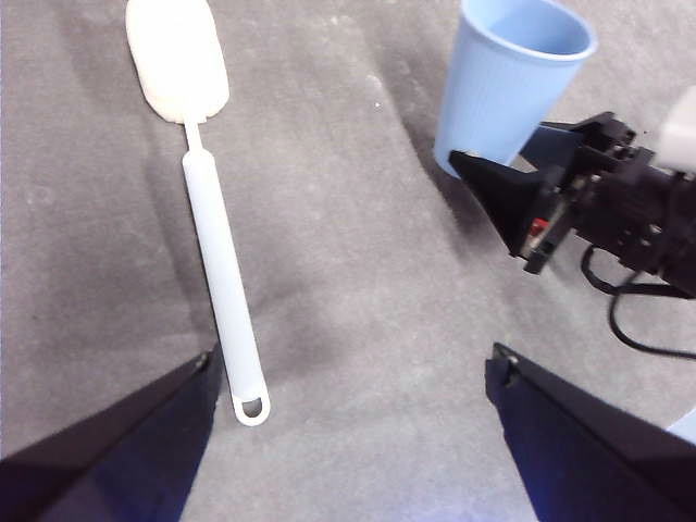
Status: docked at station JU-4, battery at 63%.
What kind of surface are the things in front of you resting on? They're on a plain, dull grey surface.
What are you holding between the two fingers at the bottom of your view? Nothing.
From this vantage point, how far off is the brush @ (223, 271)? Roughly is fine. 29 cm
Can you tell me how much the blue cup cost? No, I can't tell its price.
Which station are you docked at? Station JU-4.
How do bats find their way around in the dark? Many bats use echolocation, making calls and listening for the echoes.
